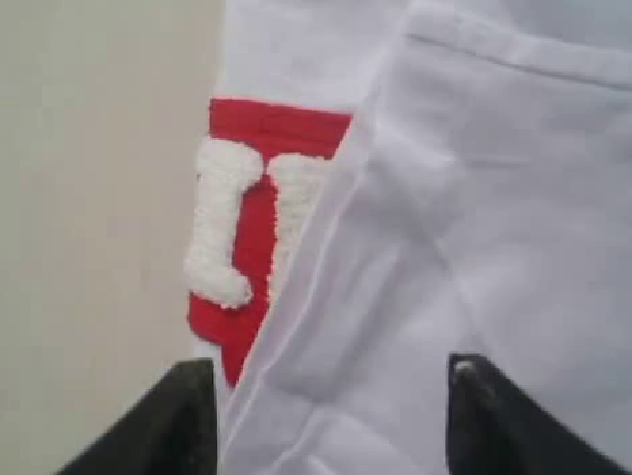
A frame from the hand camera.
Q: I'm trying to tell which is farther from the camera, pixel (29, 177) or pixel (175, 94). Answer in a sentence.
A: From the camera's viewpoint, the farther of pixel (29, 177) and pixel (175, 94) is pixel (29, 177).
Q: Of pixel (236, 399) and pixel (126, 94), which sits deeper in the scene? Answer in a sentence.
A: Between pixel (126, 94) and pixel (236, 399), the one that lies farther from the camera is pixel (126, 94).
Q: How far does the camera sit from the red logo at (244, 225), in millimeters? Answer in a sentence.
A: The depth of the red logo at (244, 225) is 177 millimetres.
Q: How far does pixel (164, 358) lie from the point of view of this shot, in millimeters? Answer in a sentence.
A: From the lens, pixel (164, 358) is about 247 millimetres away.
Q: Please report the distance between the lens and pixel (274, 282). Give it in millimeters. Answer in a sentence.
A: The depth of pixel (274, 282) is 178 millimetres.
